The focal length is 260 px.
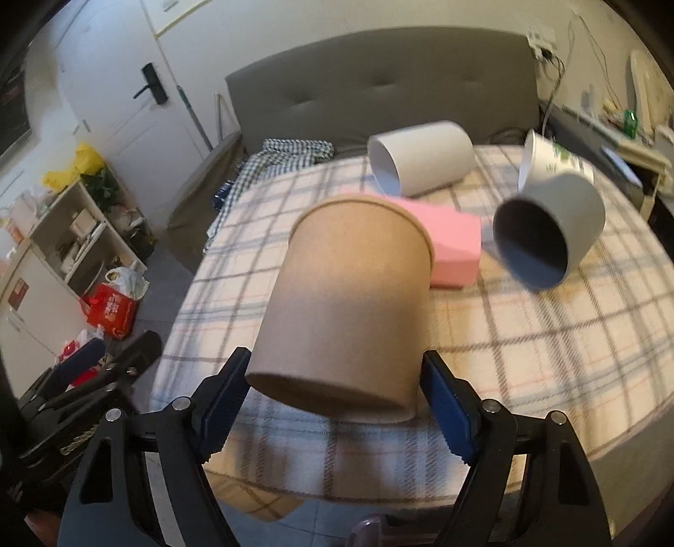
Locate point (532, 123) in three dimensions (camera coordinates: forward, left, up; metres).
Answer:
(0.603, -0.708, 0.576)

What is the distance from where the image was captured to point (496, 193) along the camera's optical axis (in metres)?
0.23

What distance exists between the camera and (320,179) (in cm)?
33.5

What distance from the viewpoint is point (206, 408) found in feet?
0.22

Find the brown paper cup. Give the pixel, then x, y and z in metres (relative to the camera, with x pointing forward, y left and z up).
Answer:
[350,299], at (0.093, -0.005, -0.006)

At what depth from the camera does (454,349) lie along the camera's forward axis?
0.15 m

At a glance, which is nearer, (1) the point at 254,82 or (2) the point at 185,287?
(1) the point at 254,82

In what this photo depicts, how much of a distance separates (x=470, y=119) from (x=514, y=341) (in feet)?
2.89

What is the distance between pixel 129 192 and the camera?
1294 millimetres

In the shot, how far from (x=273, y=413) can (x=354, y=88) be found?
0.93 m

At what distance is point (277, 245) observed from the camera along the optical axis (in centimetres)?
26.2

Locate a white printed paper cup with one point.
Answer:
(552,158)

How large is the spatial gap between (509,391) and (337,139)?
93.4 cm

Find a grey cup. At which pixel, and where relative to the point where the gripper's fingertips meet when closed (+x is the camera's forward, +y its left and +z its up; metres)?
(552, 227), offset (0.034, -0.186, 0.084)

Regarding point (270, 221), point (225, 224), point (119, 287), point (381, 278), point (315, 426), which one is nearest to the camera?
point (381, 278)

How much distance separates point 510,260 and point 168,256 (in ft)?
5.63

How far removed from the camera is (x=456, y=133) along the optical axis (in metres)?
0.22

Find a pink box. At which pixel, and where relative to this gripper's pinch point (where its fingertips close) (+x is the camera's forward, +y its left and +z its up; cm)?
[451, 248], offset (1.8, -6.9, 5.7)

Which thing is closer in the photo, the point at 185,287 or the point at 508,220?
the point at 508,220

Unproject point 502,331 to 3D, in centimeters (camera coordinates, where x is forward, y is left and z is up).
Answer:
(14.6, -11.1, -3.2)

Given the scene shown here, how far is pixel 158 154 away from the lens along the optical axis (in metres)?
1.07
